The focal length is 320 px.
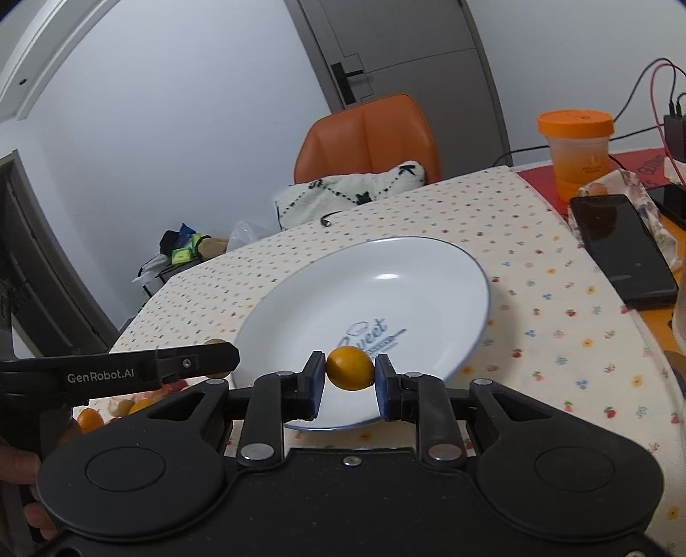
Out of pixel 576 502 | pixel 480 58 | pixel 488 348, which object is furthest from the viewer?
pixel 480 58

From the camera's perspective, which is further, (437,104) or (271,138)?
(271,138)

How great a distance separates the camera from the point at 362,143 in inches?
36.27

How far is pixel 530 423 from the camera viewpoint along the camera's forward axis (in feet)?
0.20

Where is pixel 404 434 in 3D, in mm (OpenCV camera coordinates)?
(32, 93, 180)

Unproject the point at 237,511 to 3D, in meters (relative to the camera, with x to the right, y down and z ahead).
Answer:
(-0.019, 0.037, 0.040)

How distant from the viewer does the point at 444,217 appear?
0.40 meters

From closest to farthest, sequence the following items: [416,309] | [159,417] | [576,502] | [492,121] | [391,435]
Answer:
[576,502] → [159,417] → [391,435] → [416,309] → [492,121]

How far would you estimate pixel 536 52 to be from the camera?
0.80m

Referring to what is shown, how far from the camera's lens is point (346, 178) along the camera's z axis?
2.875 ft

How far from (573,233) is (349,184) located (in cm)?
69.4

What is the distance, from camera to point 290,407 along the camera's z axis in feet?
0.31

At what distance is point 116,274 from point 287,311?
8.783ft

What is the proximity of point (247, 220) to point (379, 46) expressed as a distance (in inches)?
50.04

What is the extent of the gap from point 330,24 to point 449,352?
1714 millimetres

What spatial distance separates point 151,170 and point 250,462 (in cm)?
221.9

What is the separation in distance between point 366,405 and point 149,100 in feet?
7.01

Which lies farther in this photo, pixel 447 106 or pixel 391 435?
pixel 447 106

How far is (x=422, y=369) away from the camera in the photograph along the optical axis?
0.21m

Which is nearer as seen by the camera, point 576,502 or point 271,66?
point 576,502

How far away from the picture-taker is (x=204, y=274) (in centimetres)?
56.2

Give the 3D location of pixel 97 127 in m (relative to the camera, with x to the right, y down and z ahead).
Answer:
(-1.763, -1.082, 1.484)

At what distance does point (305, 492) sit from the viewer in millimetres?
46
